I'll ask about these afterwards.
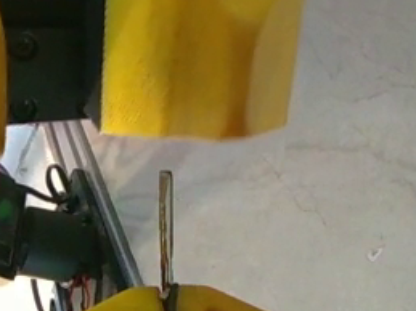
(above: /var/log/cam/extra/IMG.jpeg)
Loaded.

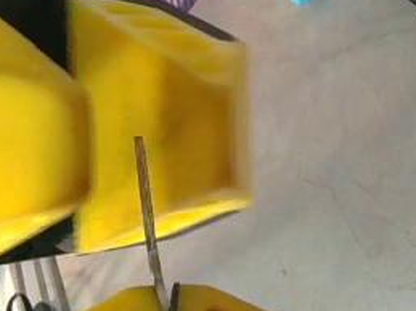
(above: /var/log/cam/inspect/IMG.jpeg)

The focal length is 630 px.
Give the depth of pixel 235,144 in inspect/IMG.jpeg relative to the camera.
Depth: 3.9 in.
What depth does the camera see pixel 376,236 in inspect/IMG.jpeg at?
It's 14.3 in away.
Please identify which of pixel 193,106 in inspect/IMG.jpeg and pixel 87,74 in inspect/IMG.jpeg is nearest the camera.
Pixel 193,106 in inspect/IMG.jpeg is closest.
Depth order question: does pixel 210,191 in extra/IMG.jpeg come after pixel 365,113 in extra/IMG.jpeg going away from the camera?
yes
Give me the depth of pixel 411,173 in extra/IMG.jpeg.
Its depth is about 11.9 in.
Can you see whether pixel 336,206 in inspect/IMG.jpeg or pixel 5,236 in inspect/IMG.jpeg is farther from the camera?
It's pixel 336,206 in inspect/IMG.jpeg.
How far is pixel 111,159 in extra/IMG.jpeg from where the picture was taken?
About 24.0 in from the camera.
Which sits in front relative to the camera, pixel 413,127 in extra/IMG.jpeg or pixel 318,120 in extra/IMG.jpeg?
Pixel 413,127 in extra/IMG.jpeg is in front.
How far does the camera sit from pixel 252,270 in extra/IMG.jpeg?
15.3 in from the camera.
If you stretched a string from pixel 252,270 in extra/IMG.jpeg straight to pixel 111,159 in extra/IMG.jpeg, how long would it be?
Just about 10.3 in.
